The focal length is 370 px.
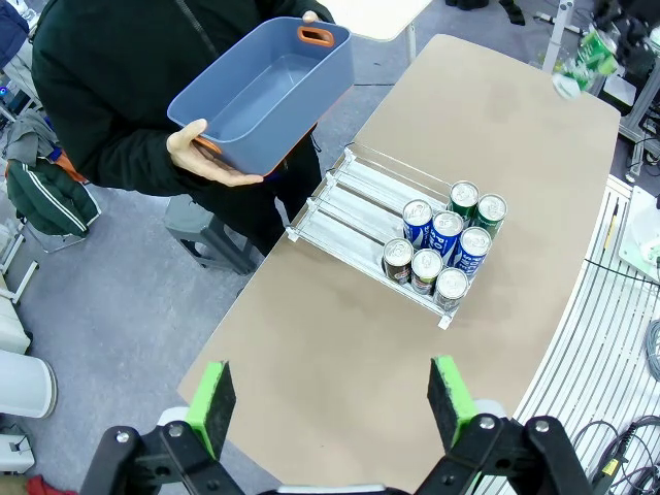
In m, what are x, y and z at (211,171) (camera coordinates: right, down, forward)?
(-0.173, -0.113, 0.511)

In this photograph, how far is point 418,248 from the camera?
68.1 centimetres

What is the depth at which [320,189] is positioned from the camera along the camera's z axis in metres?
0.81

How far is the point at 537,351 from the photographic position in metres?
0.61

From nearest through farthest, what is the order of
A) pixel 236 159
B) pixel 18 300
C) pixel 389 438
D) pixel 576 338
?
pixel 236 159
pixel 389 438
pixel 576 338
pixel 18 300

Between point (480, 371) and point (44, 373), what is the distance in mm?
2281

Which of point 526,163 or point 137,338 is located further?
point 137,338

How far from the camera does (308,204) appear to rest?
2.613 ft

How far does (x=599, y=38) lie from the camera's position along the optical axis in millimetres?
372

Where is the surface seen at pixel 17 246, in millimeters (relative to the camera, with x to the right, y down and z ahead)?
(-2460, -24, 2150)

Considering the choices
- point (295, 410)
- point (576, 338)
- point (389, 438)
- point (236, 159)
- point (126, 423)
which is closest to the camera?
point (236, 159)

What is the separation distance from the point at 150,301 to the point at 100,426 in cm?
77.9

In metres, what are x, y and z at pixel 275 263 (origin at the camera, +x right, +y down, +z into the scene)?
(-0.118, 0.028, 0.779)

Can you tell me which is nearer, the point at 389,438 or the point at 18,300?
the point at 389,438

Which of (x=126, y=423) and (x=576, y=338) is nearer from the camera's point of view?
(x=576, y=338)

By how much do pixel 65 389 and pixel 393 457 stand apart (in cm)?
207.7

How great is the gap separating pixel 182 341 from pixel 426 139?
1.48 metres

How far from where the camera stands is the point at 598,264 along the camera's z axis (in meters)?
0.76

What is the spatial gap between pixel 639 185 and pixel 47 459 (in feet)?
12.56

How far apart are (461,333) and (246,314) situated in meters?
0.43

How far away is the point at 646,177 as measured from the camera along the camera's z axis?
1.51 m

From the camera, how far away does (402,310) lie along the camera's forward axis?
695mm

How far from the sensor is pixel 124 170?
569 millimetres
